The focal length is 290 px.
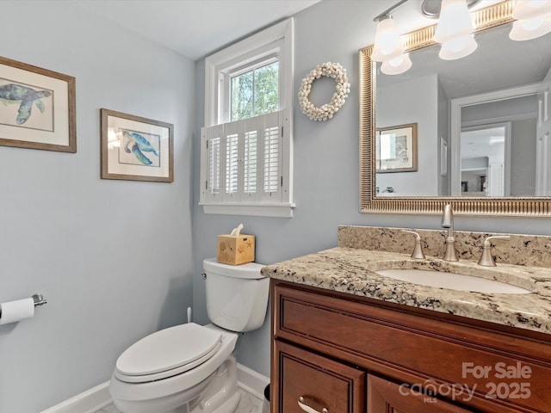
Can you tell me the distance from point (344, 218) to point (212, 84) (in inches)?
53.7

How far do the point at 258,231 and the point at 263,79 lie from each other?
0.98 metres

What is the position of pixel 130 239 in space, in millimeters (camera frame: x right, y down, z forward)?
(-907, 207, 1810)

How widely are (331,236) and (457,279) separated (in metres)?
0.60

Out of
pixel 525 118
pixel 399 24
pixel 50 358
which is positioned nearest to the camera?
pixel 525 118

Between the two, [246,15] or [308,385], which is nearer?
[308,385]

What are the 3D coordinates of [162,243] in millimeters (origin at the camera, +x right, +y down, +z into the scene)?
(-775, 256, 1979)

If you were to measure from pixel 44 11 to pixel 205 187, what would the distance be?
1.23 metres

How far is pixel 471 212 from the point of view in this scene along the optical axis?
1088 mm

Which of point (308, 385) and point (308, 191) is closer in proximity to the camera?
point (308, 385)

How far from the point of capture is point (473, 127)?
3.66ft

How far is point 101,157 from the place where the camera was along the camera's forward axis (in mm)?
1672

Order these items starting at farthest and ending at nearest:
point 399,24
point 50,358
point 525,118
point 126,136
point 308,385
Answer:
point 126,136 > point 50,358 > point 399,24 > point 525,118 > point 308,385

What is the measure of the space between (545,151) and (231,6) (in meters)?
1.57

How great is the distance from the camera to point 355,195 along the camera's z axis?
4.54ft

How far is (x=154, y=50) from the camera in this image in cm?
191

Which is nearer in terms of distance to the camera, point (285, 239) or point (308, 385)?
point (308, 385)

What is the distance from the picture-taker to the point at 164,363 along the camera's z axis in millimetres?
1241

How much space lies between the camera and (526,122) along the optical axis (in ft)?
3.33

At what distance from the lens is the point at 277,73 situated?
1781 mm

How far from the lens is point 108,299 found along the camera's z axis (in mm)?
1710

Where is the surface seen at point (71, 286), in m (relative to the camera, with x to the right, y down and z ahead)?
(-1.10, 0.43, 1.56)

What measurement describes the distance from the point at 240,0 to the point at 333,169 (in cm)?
101
